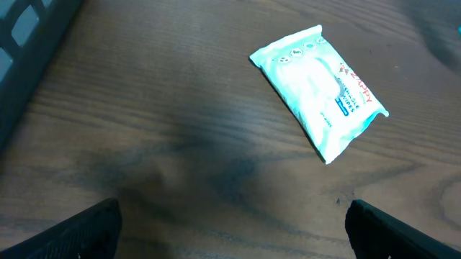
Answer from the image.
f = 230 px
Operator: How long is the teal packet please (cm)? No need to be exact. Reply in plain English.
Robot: The overall length of the teal packet works out to 12 cm.
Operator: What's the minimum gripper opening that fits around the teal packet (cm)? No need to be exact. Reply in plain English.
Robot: The width of the teal packet is 6 cm.
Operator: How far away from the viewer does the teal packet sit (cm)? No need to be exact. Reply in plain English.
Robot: The image puts the teal packet at a depth of 20 cm.
